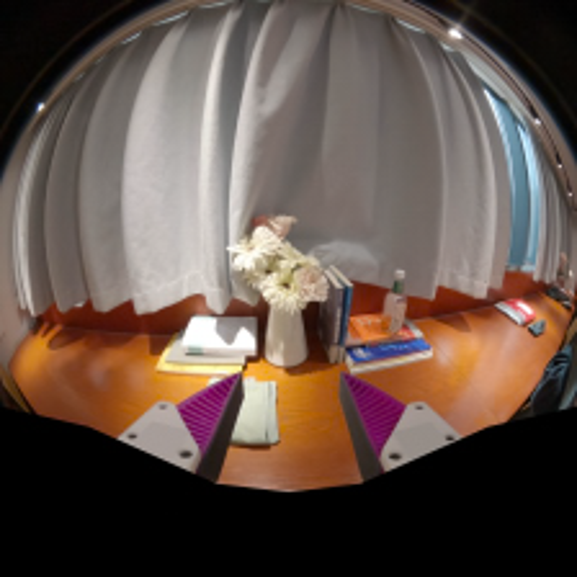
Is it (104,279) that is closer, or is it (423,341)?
(104,279)

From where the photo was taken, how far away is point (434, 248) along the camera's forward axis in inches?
22.12

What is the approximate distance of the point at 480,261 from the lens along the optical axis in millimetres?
584

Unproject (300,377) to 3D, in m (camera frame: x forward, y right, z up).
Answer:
(0.577, 0.030, -0.242)

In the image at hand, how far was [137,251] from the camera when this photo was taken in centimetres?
48.9

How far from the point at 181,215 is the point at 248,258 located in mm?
290

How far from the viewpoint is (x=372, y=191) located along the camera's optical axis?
622mm

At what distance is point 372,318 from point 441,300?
367 mm

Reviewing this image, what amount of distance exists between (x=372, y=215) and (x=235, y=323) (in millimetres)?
554

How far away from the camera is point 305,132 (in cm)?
51.8

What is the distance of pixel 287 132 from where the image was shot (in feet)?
1.645

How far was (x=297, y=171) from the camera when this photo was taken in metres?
0.567

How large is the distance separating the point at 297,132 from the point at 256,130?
167mm

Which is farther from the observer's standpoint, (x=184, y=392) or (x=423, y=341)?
(x=423, y=341)

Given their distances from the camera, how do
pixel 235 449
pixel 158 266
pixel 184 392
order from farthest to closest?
pixel 158 266 > pixel 184 392 > pixel 235 449

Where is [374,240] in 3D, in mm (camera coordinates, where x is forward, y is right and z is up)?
(688, 280, 153)

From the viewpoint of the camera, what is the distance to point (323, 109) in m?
0.486

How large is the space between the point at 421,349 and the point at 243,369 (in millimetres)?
550

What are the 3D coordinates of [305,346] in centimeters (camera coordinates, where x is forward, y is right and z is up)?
(63.6, 4.7, -16.9)

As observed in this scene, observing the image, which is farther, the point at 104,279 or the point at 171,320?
the point at 171,320

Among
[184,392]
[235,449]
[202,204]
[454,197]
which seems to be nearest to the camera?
[235,449]

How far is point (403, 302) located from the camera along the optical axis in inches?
23.80

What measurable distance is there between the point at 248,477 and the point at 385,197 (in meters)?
0.812
